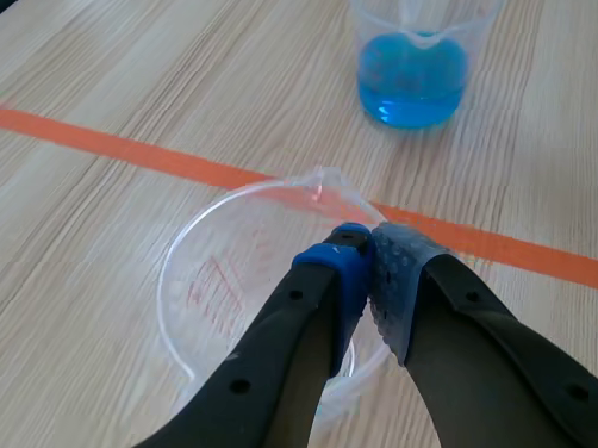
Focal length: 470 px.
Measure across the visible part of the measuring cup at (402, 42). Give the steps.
Real size ≈ 7.9 cm
Edges: (356, 42), (483, 42)
Size in pixels = 483 − 356 = 127 px
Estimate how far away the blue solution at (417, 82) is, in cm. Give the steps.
Real size ≈ 7.2 cm
Edges: (357, 75), (464, 88)
Size in pixels = √((464 − 357)² + (88 − 75)²) = 108 px
Distance = focal length × real size ÷ size in pixels = 470 × 7.2 ÷ 108 = 31.3 cm
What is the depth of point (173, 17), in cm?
41.7
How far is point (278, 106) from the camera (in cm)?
34.8
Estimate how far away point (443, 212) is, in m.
0.291
